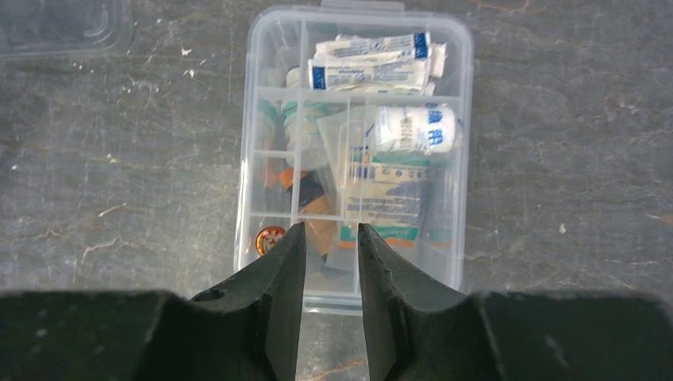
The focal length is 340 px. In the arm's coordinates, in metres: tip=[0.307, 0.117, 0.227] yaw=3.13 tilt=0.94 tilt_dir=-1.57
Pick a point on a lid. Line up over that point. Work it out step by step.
Lid: pixel (52, 28)
Spot straight below the gripper: (335, 219)
Error right in the picture: about -0.314 m
Error up in the picture: about 0.210 m
Picture right, in the arm's axes = (cos(yaw), sin(yaw)) = (cos(3.13), sin(3.13)) = (-1.000, 0.012)
Picture up, in the arm's axes = (-sin(yaw), cos(yaw)) = (-0.012, -1.000)
Move = error right * picture right + error up * picture up = -0.314 * (-1.000, 0.012) + 0.210 * (-0.012, -1.000) = (0.311, -0.214) m
Goal = tip + move = (0.307, 0.117) + (0.311, -0.214) = (0.618, -0.097) m
Distance to move = sqrt(0.311^2 + (-0.214)^2) = 0.378 m
Lined up before the move (within 0.02 m)? 0.378 >= 0.02, so no
